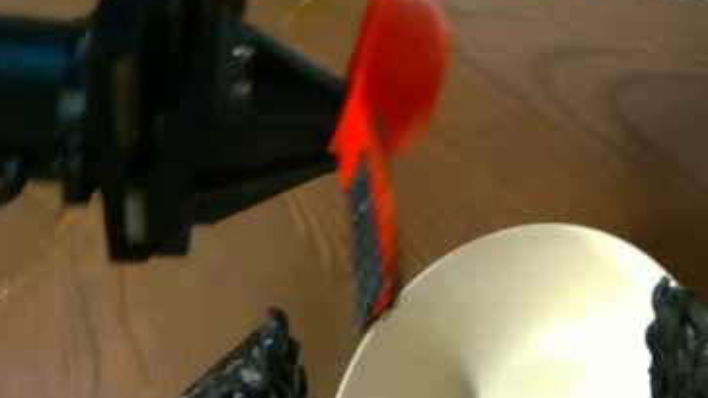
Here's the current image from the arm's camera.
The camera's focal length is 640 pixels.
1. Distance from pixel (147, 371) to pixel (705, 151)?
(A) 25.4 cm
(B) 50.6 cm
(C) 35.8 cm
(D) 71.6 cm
(B)
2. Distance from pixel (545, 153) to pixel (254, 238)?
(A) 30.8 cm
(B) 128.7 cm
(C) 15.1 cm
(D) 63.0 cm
(A)
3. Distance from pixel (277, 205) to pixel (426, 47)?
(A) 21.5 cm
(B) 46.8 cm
(B)
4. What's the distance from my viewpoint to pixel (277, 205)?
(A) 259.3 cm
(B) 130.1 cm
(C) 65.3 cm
(C)
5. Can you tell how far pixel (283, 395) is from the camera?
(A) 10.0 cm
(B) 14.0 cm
(A)
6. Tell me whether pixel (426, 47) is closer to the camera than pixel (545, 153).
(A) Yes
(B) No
(A)
